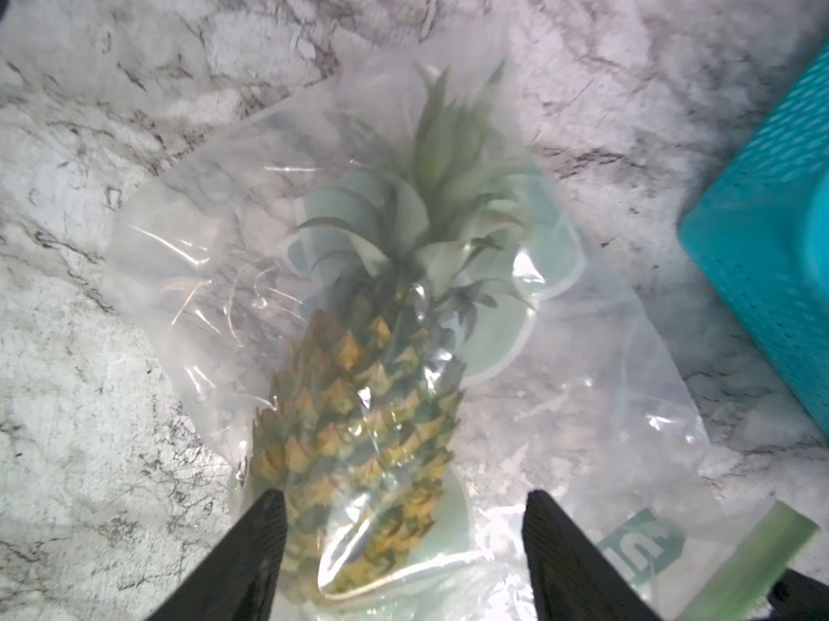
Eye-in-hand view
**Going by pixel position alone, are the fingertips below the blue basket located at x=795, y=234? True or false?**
True.

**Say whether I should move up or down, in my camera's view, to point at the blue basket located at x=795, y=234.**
up

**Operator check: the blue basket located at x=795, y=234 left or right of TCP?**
right

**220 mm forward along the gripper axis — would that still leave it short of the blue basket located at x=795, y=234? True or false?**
False.

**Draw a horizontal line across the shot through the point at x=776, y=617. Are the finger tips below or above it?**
Above.

